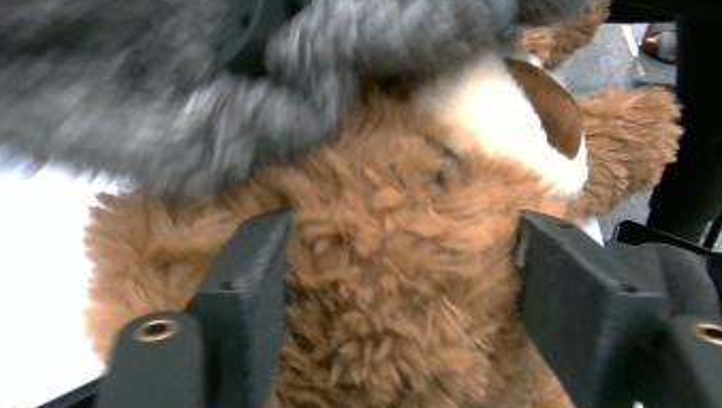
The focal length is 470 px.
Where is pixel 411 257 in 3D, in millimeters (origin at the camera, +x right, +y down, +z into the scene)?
(9, 10, 87)

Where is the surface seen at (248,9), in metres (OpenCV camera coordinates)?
(-0.023, -0.040, 0.095)

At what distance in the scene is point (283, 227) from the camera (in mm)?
85

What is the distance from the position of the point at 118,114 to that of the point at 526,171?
8.1 centimetres

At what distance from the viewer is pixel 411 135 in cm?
9.3

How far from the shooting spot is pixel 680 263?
31.6 cm

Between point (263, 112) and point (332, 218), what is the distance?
0.028 m

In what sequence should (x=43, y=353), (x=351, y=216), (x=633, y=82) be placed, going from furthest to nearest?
1. (x=633, y=82)
2. (x=43, y=353)
3. (x=351, y=216)

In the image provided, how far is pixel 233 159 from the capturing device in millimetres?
96

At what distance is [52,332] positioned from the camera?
188 millimetres

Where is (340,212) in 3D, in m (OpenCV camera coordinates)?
(-0.004, 0.002, 0.088)

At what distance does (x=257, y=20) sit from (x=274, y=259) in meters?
0.049

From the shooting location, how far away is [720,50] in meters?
0.324

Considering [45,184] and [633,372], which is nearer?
[633,372]

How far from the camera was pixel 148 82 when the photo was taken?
0.285ft

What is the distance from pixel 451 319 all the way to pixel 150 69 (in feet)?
0.243

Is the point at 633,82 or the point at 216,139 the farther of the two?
the point at 633,82

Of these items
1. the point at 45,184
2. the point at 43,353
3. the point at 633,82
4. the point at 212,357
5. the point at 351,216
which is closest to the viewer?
the point at 212,357

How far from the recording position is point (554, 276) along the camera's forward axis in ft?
0.263

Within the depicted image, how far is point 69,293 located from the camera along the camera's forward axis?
199 mm

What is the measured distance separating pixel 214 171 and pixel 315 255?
27mm

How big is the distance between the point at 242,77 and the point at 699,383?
0.302 ft

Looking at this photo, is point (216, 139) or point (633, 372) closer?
point (633, 372)
